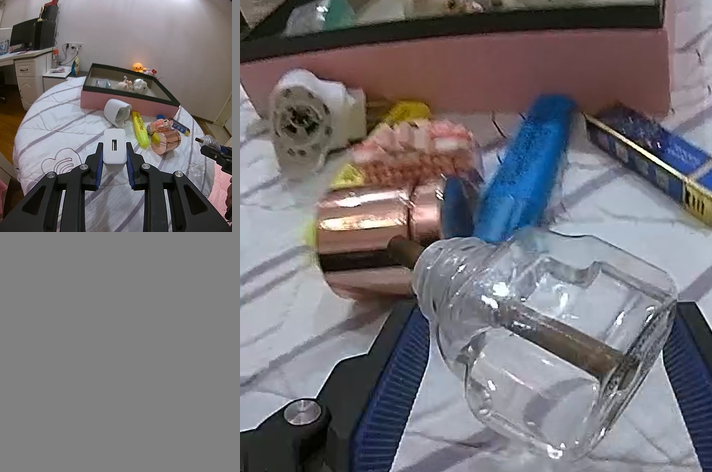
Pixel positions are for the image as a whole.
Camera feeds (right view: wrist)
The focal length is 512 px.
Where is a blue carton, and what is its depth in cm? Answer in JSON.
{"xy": [665, 165], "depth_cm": 20.0}
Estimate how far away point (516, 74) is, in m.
0.25
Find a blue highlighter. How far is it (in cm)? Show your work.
Position in the image: (528, 174)
Endpoints: (501, 159), (558, 181)
Apparent size = sqrt((558 - 501)^2 + (181 - 159)^2) = 61 px
Real size ≈ 2.7 cm
Distance from the camera = focal length * real size / apparent size = 512 * 2.7 / 61 = 22.7 cm
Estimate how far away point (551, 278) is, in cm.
11.4
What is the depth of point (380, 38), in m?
0.25
